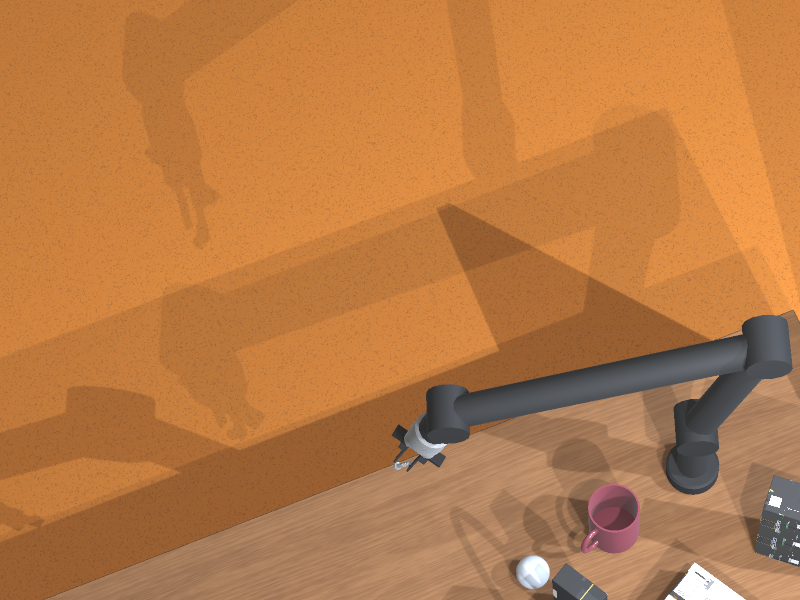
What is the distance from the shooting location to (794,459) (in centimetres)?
339.7

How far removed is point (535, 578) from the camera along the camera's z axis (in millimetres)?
3297

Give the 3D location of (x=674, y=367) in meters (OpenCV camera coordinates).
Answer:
(0.417, 0.103, 2.979)

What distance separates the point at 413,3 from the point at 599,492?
1707mm

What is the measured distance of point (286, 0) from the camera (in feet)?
15.334

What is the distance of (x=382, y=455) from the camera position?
162.80 inches

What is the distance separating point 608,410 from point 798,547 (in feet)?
1.414

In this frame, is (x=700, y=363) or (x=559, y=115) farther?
(x=559, y=115)

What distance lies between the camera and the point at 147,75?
15.152 feet

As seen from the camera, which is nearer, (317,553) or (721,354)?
(721,354)

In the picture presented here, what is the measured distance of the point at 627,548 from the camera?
3.349m

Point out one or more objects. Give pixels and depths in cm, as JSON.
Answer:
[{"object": "ball", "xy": [532, 572], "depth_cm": 329.6}]

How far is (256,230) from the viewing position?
4.405m

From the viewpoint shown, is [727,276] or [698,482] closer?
[698,482]

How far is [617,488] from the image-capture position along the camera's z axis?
3.305m

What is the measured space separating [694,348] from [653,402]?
505mm

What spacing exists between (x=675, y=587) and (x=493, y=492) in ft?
1.207

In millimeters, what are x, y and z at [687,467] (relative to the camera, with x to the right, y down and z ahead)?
(488, 285, 3328)
